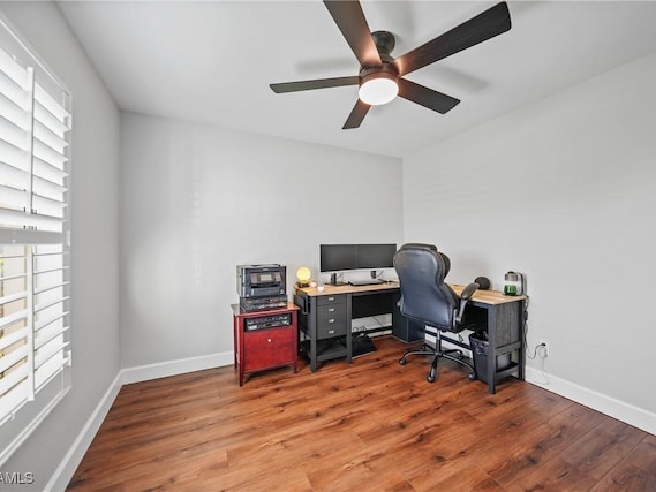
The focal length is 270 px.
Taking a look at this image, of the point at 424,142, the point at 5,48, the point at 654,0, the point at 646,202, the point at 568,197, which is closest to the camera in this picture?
the point at 5,48

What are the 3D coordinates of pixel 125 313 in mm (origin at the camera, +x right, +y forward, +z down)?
(-1832, 2351, 614)

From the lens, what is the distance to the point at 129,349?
2.36 meters

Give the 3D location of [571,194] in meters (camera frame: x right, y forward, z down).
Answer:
(1.96, 2.19, -0.42)

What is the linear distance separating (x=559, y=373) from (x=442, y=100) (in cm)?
239

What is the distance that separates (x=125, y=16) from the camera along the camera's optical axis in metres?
1.40

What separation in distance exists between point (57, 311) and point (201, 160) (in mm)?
1780

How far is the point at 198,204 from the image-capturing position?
8.61 ft

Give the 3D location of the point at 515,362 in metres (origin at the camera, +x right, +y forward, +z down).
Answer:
(1.73, 2.49, 1.07)

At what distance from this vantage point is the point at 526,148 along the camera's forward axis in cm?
247

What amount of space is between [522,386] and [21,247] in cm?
348

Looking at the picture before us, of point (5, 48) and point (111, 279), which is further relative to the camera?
point (111, 279)

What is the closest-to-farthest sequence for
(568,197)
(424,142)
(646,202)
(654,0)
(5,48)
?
(5,48)
(654,0)
(646,202)
(568,197)
(424,142)

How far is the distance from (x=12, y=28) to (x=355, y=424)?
2.63m

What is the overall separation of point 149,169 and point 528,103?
3.51 meters

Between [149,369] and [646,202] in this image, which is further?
[149,369]

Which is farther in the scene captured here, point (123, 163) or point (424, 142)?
point (424, 142)

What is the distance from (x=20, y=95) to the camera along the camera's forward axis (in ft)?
3.33

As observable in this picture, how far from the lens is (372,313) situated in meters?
3.43

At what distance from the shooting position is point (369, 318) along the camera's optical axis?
3.51 metres

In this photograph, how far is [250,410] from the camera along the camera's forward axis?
6.50 ft

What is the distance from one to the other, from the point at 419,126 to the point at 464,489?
290 cm

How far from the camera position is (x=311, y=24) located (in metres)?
1.47
